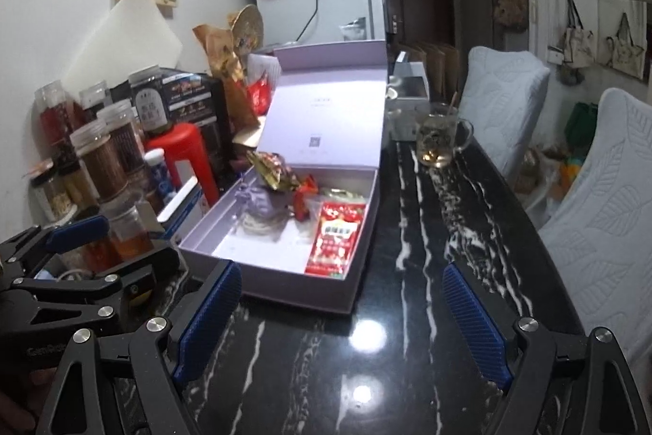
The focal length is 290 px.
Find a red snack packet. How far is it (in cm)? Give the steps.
Position in the image: (339, 224)
Edges: (316, 234), (355, 244)
Apparent size = √((355 - 316)² + (244 - 234)²) = 40 px
Real size ≈ 5.1 cm
Distance = focal length × real size / apparent size = 290 × 5.1 / 40 = 37.0 cm
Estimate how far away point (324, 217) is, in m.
0.386
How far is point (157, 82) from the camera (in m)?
0.383
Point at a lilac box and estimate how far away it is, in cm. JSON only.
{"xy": [328, 103], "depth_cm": 51.9}
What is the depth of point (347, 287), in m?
0.286
